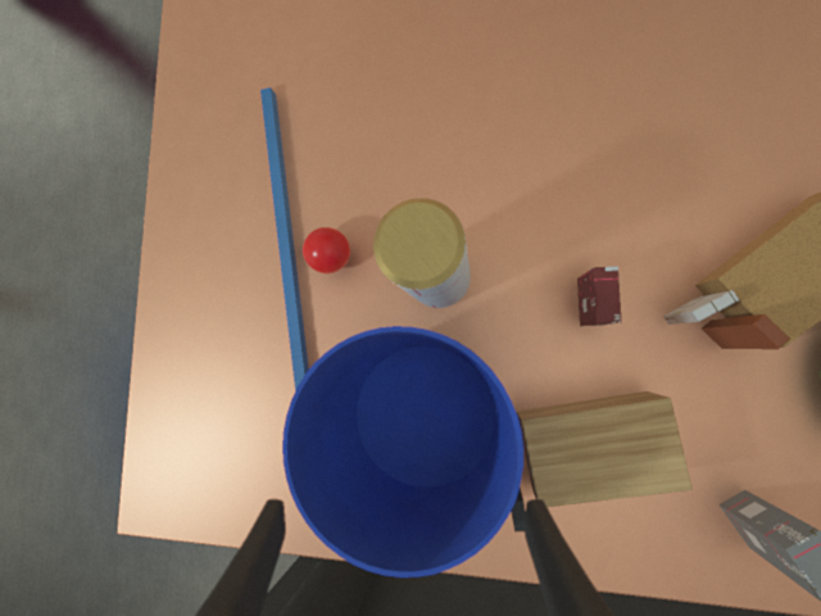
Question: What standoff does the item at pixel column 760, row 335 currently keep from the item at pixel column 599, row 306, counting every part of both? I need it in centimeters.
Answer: 7.3

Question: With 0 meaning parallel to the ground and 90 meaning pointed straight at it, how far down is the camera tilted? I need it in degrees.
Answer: 80

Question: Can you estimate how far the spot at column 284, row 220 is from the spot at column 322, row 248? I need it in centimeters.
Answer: 6.4

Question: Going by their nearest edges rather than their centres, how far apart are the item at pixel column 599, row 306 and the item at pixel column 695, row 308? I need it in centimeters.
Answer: 4.7

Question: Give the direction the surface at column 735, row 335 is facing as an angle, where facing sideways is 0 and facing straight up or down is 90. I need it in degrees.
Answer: 0

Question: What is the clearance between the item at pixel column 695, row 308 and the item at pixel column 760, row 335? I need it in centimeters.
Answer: 1.2

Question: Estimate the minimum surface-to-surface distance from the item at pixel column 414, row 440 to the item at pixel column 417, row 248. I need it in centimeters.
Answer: 2.1

